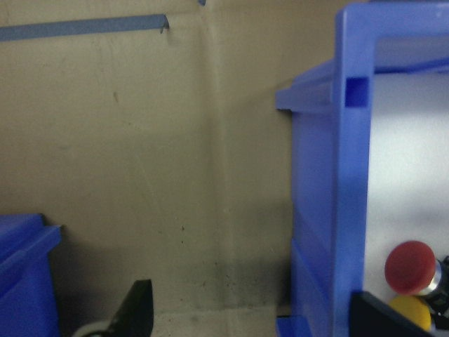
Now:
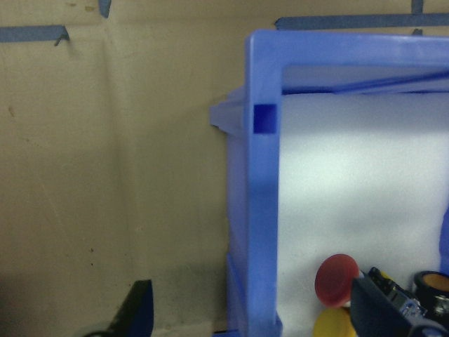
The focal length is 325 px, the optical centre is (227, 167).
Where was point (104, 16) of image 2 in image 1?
[201, 3]
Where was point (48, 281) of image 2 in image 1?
[142, 256]
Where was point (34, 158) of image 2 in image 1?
[134, 140]
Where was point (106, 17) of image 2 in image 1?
[203, 4]
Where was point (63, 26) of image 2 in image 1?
[164, 15]
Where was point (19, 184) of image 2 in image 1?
[120, 164]
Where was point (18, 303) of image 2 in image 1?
[116, 275]
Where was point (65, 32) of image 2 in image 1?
[166, 21]
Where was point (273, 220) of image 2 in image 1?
moved
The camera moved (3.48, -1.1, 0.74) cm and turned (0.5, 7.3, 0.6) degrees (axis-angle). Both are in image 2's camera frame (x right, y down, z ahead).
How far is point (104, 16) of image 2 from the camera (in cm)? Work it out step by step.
Same point in image 1: (201, 3)
Lens distortion: small
Corrected for the turn = (201, 3) rotated by (-0.5, -7.3, -0.6) degrees = (157, 4)
Disparity in x = 157 - 104 = 53 px
Pixels from centre = 157 - 227 = -70 px
Depth = (focal length * move right - pixels from centre * move ahead) / disparity = (325 * 3.48 - (-70) * 0.74) / 53 = (1131 - (-51.8)) / 53 = 1182.8 / 53 = 22.3 cm
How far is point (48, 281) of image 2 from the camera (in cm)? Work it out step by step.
Same point in image 1: (142, 256)
Lens distortion: small
Corrected for the turn = (142, 256) rotated by (-0.5, -7.3, -0.6) degrees = (97, 264)
Disparity in x = 97 - 48 = 49 px
Pixels from centre = 97 - 227 = -130 px
Depth = (focal length * move right - pixels from centre * move ahead) / disparity = (325 * 3.48 - (-130) * 0.74) / 49 = (1131 - (-96.2)) / 49 = 1227.2 / 49 = 25.0 cm
